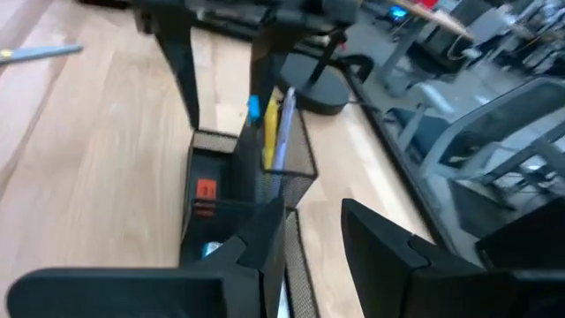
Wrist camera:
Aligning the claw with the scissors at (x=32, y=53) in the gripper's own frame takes 31.1 cm left and 5.7 cm up.
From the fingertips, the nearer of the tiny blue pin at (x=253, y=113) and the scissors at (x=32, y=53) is the tiny blue pin.
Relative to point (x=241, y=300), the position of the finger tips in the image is higher.
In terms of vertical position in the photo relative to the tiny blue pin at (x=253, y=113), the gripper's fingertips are further down.
